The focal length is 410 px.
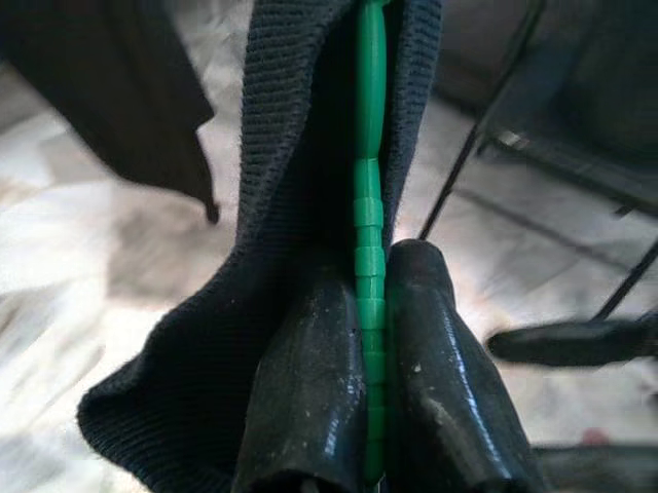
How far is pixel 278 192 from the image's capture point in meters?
0.077

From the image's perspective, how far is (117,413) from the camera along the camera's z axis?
0.241 feet

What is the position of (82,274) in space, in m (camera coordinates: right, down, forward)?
(-0.549, 0.065, 0.914)

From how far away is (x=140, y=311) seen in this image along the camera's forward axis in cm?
86.5

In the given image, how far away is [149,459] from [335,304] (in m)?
0.046

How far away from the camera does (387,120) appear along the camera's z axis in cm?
7.0

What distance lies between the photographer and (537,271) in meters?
0.932

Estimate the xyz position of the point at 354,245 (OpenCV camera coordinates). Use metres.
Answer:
(0.005, 0.000, 0.076)

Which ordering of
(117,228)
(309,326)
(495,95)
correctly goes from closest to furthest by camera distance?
(309,326) → (495,95) → (117,228)

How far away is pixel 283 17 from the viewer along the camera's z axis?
0.065 metres

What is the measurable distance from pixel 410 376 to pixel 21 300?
1.077 metres

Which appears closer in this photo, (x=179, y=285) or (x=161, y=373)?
(x=161, y=373)

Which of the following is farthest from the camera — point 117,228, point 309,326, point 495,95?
point 117,228

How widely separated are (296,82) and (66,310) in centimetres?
99.2

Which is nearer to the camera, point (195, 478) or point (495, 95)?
point (195, 478)

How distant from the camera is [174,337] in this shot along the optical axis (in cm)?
7.3

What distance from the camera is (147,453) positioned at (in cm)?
7.5

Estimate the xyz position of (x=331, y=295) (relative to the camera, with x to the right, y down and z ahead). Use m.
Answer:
(0.000, 0.008, 0.069)

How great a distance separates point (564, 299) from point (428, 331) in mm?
983

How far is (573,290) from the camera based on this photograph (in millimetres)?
912

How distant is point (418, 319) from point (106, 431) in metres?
0.059

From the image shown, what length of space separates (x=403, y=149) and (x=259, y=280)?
3.6cm

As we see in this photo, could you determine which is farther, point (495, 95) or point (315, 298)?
point (495, 95)
